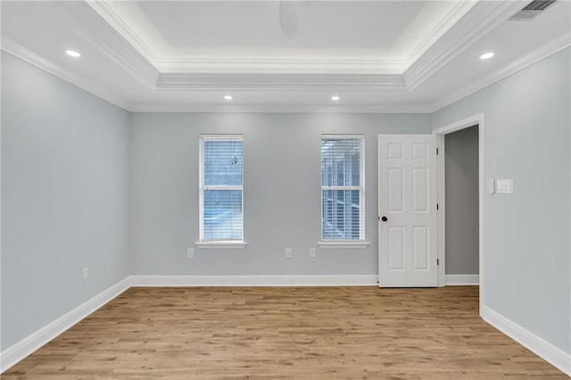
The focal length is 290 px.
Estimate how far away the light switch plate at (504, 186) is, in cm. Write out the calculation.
Edge pixels: (495, 186), (513, 186)
Actual span ~ 17.8 cm
Span in the image = 513 - 495 = 18 px
Distance = focal length * actual span / span in the image = 290 * 17.8 / 18 = 286.8 cm
